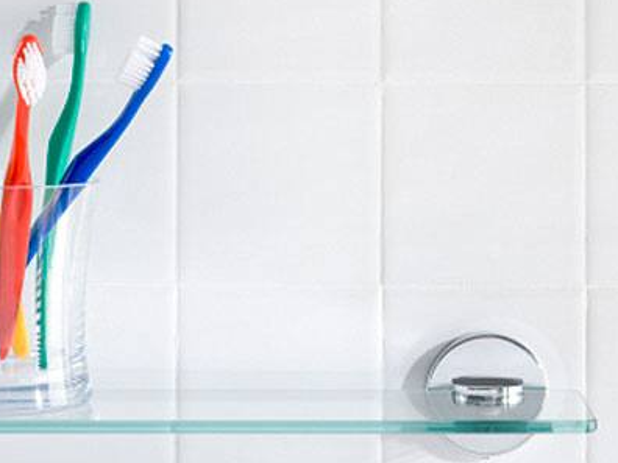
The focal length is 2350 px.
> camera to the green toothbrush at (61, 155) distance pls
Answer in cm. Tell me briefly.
The estimated depth of the green toothbrush at (61, 155) from the camera is 119.5 cm.
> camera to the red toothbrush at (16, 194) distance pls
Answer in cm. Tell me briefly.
The estimated depth of the red toothbrush at (16, 194) from the camera is 117.2 cm.
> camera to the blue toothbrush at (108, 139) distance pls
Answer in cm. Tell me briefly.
The estimated depth of the blue toothbrush at (108, 139) from the camera is 118.9 cm.
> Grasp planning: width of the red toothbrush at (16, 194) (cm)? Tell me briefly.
Edge to edge, the red toothbrush at (16, 194) spans 1.3 cm.
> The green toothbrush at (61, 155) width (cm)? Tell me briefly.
To grasp the green toothbrush at (61, 155), the gripper must open about 1.1 cm.
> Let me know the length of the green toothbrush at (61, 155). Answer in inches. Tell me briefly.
The longest visible dimension of the green toothbrush at (61, 155) is 7.3 in.
